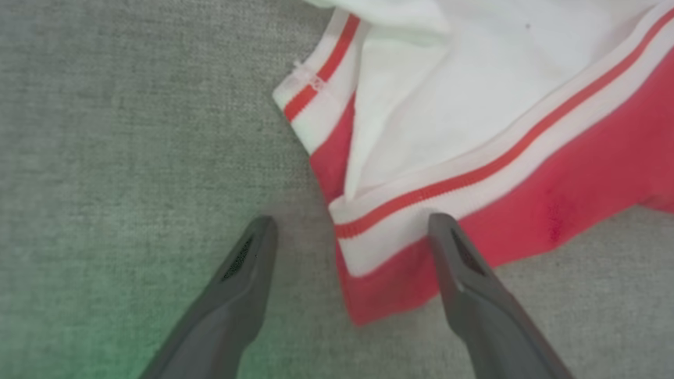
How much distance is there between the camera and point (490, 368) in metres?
0.065

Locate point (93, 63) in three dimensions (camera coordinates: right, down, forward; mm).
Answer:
(-61, -32, 99)

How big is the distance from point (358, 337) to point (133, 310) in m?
0.057

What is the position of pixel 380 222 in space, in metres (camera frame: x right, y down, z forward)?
(0.012, 0.009, 0.102)

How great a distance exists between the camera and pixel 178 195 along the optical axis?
0.323ft

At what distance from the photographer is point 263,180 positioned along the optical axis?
0.104 metres

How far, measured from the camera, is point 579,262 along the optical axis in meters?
0.124

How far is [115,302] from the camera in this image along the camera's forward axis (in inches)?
3.62

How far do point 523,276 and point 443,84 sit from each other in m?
0.066

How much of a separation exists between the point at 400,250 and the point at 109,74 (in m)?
0.087

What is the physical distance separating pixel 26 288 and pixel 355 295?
0.077m

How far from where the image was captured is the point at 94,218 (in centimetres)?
9.3

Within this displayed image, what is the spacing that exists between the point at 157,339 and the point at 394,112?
0.272 feet

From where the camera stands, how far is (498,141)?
11.0 cm

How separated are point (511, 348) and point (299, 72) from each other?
0.086 m

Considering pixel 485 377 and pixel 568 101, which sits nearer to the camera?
pixel 485 377

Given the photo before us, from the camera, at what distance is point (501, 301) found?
7.2 cm

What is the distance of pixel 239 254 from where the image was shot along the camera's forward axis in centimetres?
9.0

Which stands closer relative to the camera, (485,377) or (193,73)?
(485,377)

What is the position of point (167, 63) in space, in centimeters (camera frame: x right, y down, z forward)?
(-4.4, -3.3, 10.3)

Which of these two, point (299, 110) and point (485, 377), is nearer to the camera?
point (485, 377)
